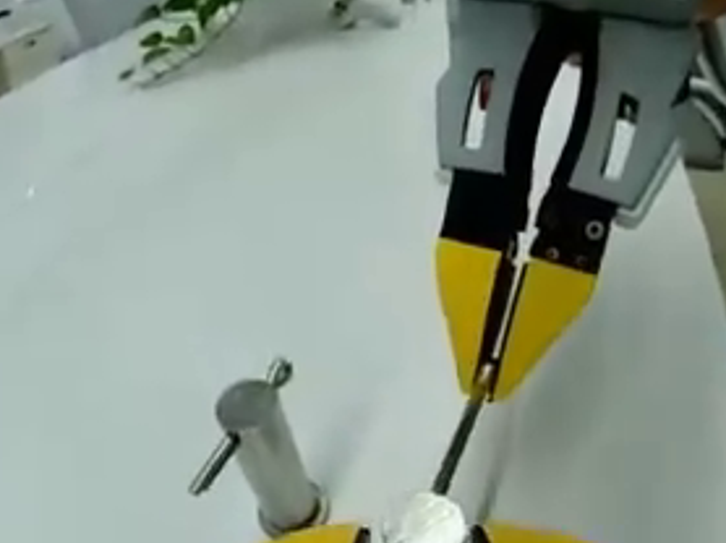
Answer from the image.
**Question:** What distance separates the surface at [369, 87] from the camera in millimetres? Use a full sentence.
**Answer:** From the lens, the surface at [369, 87] is about 581 millimetres away.

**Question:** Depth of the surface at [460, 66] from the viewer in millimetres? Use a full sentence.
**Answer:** The z-distance from the camera to the surface at [460, 66] is 166 millimetres.

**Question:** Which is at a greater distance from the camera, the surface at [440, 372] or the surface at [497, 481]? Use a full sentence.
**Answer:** Of the pair the surface at [440, 372] and the surface at [497, 481], the one farther out is the surface at [440, 372].

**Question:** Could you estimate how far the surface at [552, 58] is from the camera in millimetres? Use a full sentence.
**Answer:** The distance between the lens and the surface at [552, 58] is 166 millimetres.

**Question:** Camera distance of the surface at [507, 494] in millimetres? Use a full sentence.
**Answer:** As far as I can tell, the surface at [507, 494] is 188 millimetres from the camera.

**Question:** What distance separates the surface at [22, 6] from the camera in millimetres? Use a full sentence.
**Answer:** In camera coordinates, the surface at [22, 6] has a depth of 3066 millimetres.

